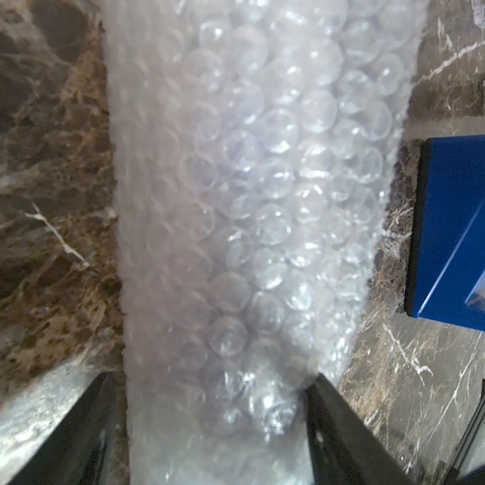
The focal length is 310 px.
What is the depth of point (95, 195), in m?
0.105
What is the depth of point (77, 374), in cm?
10.7
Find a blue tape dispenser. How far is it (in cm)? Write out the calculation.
Position in the image: (463, 226)
Edges: (456, 324), (482, 135)
Size in the image = sqrt((482 - 456)**2 + (324 - 135)**2) = 191 px
Physical size ~ 14.6 cm
Depth = focal length * physical size / size in the image = 310 * 14.6 / 191 = 23.7 cm
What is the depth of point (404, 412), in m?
0.314
